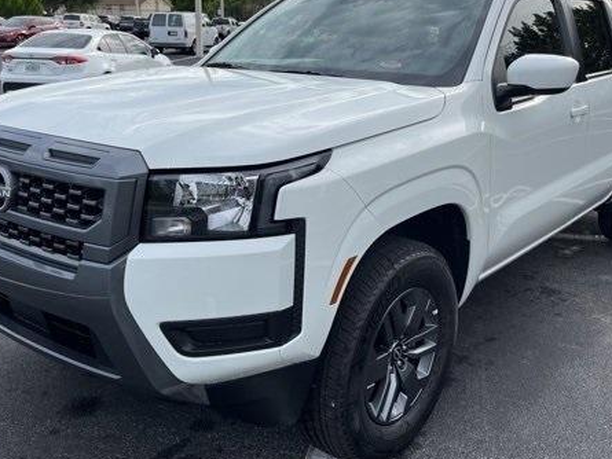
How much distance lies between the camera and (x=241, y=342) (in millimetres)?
2250

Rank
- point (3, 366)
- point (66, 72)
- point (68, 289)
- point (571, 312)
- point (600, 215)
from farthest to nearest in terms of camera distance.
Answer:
point (66, 72) > point (600, 215) > point (571, 312) > point (3, 366) > point (68, 289)

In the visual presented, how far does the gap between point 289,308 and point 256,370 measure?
22 cm

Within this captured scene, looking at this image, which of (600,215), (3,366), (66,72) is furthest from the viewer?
(66,72)

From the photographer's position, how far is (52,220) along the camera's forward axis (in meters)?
2.35

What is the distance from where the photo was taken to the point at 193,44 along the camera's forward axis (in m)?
32.0

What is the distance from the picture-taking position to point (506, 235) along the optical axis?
3419mm

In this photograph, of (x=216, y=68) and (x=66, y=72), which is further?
(x=66, y=72)

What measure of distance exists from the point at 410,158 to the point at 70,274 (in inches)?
47.5

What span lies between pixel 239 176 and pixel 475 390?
180 centimetres

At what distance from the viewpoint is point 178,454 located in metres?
2.93

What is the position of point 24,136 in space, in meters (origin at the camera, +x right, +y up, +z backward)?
(-0.94, 0.31, -2.48)

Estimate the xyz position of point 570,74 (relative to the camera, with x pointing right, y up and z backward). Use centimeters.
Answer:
(113, 66, -307)

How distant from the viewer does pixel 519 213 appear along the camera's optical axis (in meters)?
3.48

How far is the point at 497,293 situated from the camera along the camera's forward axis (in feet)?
15.0

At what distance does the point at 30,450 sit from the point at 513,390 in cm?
208

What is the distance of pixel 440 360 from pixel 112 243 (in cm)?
149

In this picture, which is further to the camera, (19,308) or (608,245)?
(608,245)

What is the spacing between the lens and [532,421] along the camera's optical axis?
10.3ft

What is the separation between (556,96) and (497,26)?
0.58 m

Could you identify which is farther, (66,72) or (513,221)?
(66,72)

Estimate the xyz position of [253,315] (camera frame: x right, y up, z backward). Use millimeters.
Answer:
(-155, -255, -2207)

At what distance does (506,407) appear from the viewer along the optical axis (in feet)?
10.7
